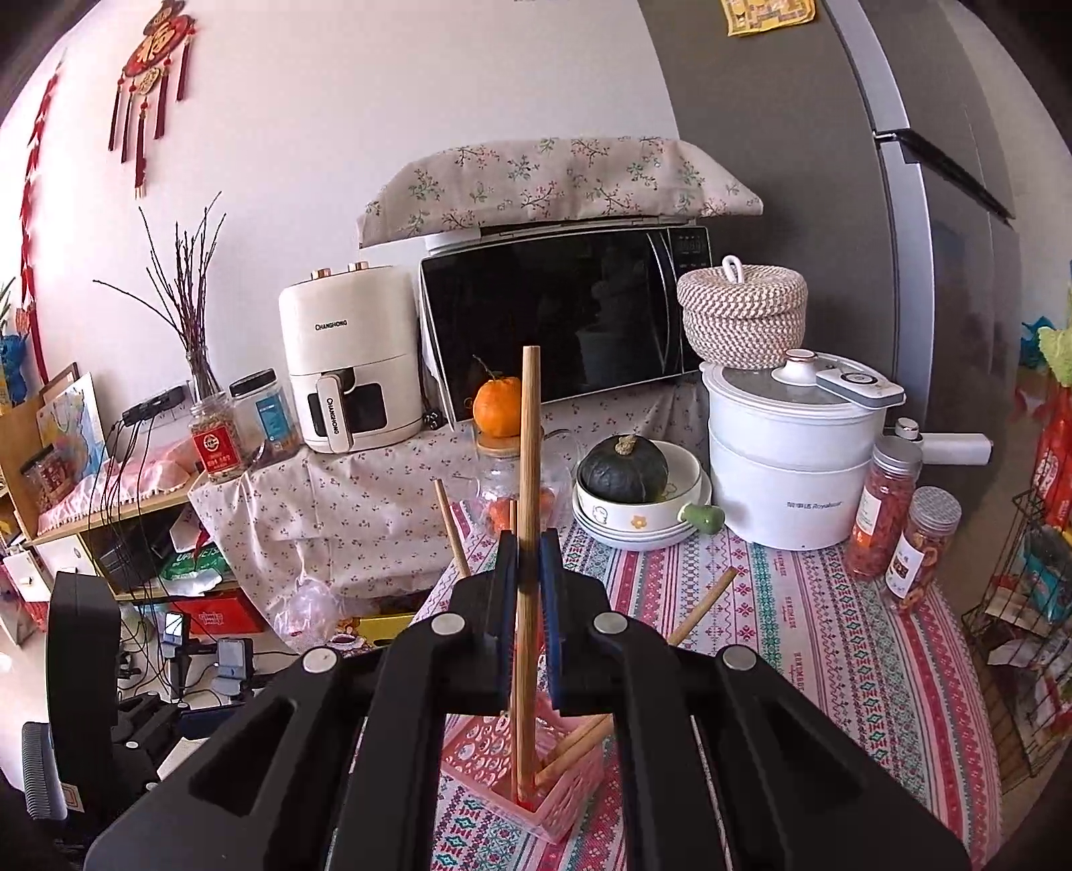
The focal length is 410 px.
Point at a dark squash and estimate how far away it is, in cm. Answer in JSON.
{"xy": [627, 470], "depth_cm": 44.3}
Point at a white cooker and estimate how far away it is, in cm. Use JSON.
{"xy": [794, 431], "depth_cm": 32.5}
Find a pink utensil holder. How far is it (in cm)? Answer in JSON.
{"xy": [478, 742], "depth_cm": 20.4}
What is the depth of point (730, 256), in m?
0.441
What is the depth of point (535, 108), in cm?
68.8
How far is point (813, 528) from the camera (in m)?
0.353
